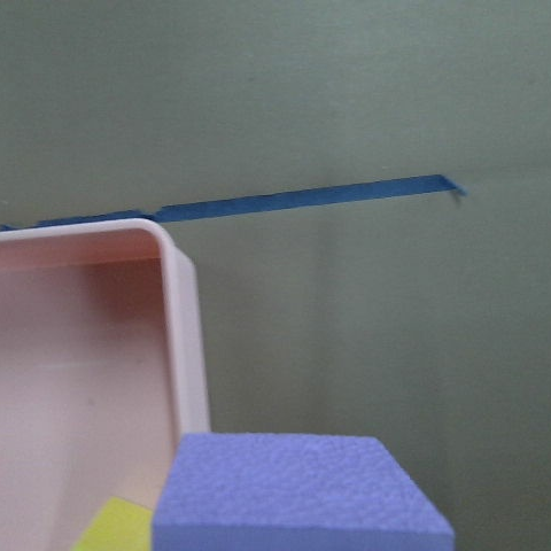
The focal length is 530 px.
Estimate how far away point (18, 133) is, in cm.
33.7
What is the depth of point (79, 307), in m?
0.330
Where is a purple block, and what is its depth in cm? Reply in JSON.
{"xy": [241, 493], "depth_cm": 9.5}
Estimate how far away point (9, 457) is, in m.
0.334
